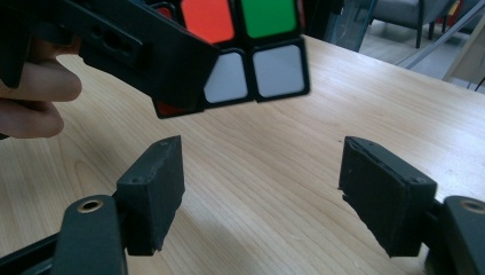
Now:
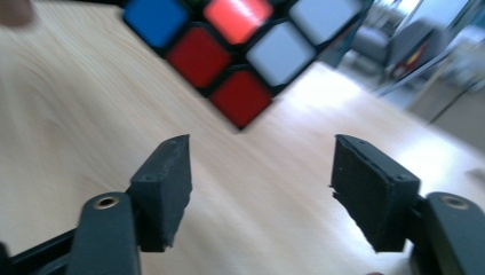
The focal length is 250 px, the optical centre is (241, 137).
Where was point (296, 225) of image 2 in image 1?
[313, 224]
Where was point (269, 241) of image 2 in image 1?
[284, 244]
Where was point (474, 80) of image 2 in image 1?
out of view
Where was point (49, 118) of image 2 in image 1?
[77, 157]
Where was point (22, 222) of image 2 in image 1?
hidden
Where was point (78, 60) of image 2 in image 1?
[97, 97]
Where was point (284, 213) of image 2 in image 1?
[299, 214]
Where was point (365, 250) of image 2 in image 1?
hidden
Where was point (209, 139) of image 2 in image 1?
[220, 150]
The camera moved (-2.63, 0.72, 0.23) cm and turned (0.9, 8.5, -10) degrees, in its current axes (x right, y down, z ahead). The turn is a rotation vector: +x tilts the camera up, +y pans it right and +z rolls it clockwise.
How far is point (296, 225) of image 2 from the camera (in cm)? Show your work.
In image 1: (313, 224)
Lens distortion: small
Corrected for the turn = (313, 224) rotated by (-0.9, -8.5, 10) degrees = (259, 234)
Shift in x = 259 - 296 = -37 px
Pixels from centre = 259 - 241 = 18 px
Depth = (focal length × move right - pixels from centre × move ahead) / shift = (250 × (-2.63) - 18 × 0.23) / (-37) = (-657.5 - 4.14) / (-37) = -661.64 / (-37) = 17.9 cm
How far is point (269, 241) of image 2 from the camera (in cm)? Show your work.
In image 1: (284, 244)
Lens distortion: small
Corrected for the turn = (284, 244) rotated by (-0.9, -8.5, 10) degrees = (227, 250)
Shift in x = 227 - 269 = -42 px
Pixels from centre = 227 - 241 = -14 px
Depth = (focal length × move right - pixels from centre × move ahead) / shift = (250 × (-2.63) - (-14) × 0.23) / (-42) = (-657.5 - (-3.22)) / (-42) = -654.28 / (-42) = 15.6 cm
